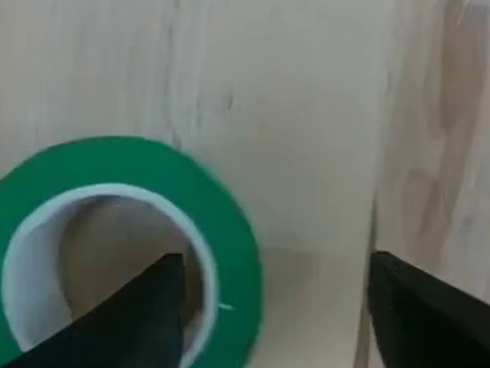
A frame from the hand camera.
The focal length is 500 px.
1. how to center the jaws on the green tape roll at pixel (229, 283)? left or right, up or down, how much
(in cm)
1.3 centimetres to the left and 0.6 centimetres up
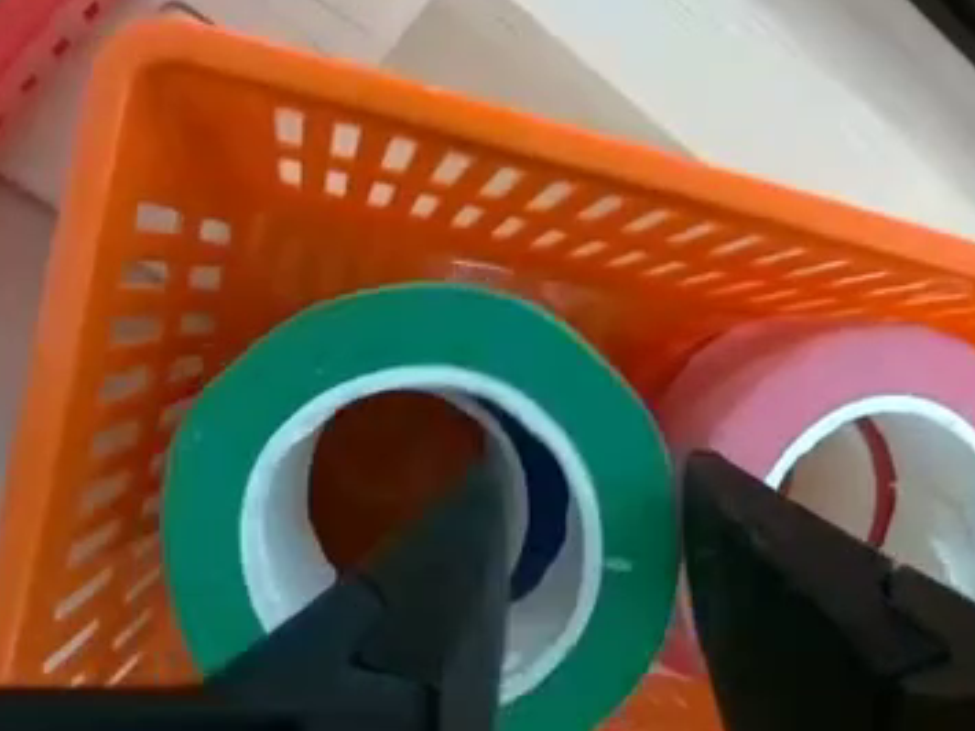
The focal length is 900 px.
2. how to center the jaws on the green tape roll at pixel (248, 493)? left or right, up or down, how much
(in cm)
4.2 centimetres to the left and 0.6 centimetres up
